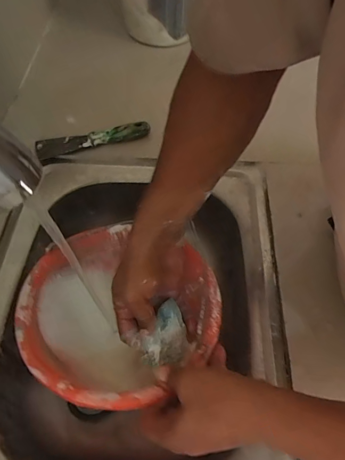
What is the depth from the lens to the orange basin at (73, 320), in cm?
47.4
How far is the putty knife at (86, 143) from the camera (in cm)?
62.5
